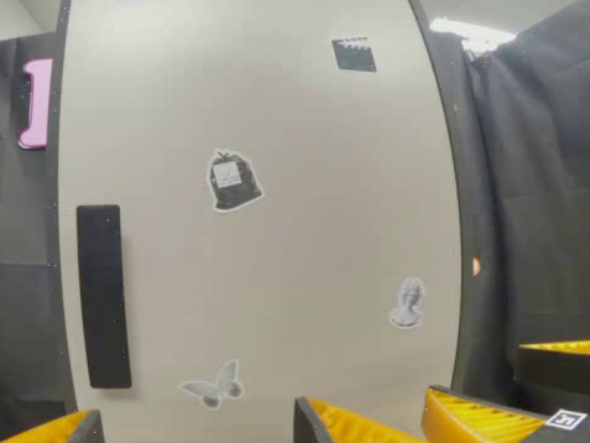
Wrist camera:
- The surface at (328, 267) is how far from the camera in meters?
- 0.347 m
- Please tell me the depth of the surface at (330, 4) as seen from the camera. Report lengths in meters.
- 0.381 m
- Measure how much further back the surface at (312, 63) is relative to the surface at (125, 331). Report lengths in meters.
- 0.085 m
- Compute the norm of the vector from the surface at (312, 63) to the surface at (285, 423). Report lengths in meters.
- 0.388 m
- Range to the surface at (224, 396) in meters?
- 0.312 m
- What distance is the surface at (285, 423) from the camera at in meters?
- 0.326 m
